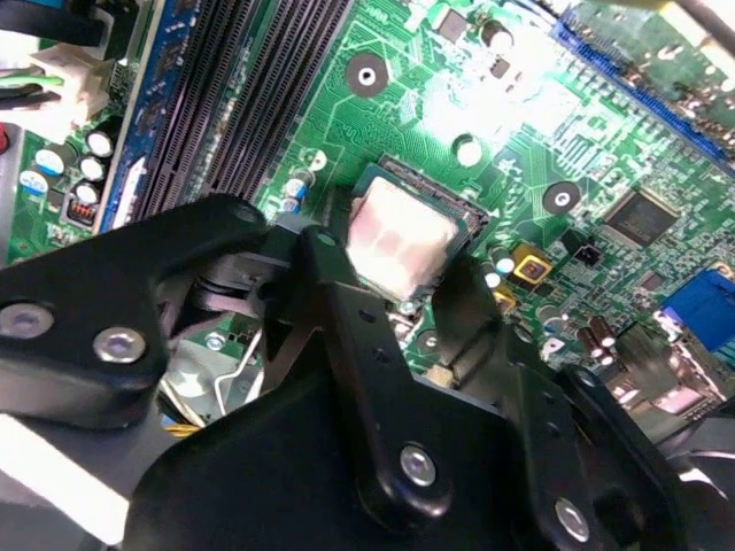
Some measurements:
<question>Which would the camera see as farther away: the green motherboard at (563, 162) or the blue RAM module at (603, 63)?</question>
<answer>I think the green motherboard.</answer>
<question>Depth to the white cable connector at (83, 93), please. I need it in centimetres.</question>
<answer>Around 11.0 cm.</answer>
